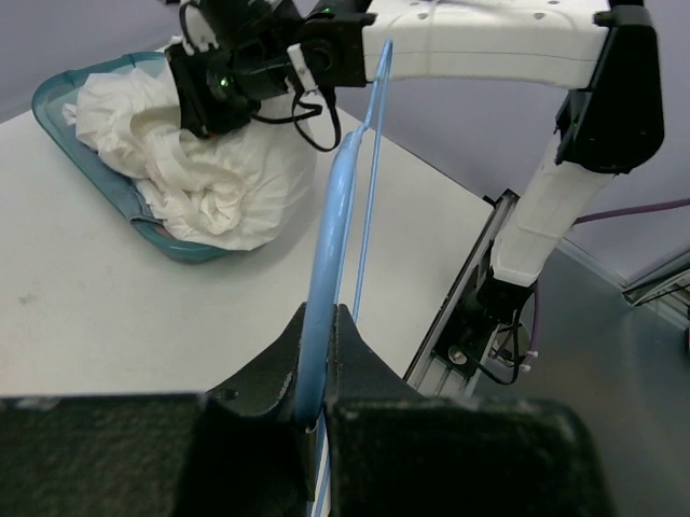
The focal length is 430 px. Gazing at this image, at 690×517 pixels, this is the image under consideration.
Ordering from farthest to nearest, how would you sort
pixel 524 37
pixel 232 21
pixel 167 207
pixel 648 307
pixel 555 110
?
1. pixel 648 307
2. pixel 555 110
3. pixel 167 207
4. pixel 232 21
5. pixel 524 37

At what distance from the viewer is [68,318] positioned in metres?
0.51

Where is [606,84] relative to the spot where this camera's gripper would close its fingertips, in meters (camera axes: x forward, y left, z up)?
(0.160, -0.200, 0.149)

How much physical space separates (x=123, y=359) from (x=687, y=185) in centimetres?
84.7

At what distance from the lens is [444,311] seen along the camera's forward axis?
0.66 m

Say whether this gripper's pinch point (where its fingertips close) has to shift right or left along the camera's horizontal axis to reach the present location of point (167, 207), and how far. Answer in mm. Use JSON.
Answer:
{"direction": "left", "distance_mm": 206}

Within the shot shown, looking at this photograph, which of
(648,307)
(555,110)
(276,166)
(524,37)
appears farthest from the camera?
(648,307)

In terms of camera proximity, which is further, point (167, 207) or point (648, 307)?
point (648, 307)

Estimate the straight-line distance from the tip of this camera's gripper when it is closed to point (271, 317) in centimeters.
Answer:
44.6

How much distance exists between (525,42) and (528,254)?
0.813 ft

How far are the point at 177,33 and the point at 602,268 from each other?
0.97 m

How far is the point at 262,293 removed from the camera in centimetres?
59.7

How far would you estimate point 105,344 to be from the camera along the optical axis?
1.660 feet

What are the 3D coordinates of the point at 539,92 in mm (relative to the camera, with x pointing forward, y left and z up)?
(693, -325, 283)

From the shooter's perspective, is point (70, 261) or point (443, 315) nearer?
point (70, 261)

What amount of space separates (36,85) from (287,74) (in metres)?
0.54

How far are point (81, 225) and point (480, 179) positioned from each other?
28.09 inches

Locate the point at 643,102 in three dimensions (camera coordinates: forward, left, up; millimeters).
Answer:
(310, -223, 119)

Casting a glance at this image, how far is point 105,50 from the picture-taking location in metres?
0.74

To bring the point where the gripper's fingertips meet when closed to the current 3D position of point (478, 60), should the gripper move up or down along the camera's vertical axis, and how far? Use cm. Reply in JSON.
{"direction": "up", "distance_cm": 17.8}

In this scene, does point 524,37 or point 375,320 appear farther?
point 375,320

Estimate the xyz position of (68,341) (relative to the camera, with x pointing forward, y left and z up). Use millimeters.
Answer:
(497, 325, -93)

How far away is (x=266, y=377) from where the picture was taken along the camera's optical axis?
0.08m

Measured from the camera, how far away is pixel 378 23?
1.097ft

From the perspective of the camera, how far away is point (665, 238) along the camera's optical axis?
728 millimetres

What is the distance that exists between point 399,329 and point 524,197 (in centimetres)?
26.5

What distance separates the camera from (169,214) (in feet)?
1.67
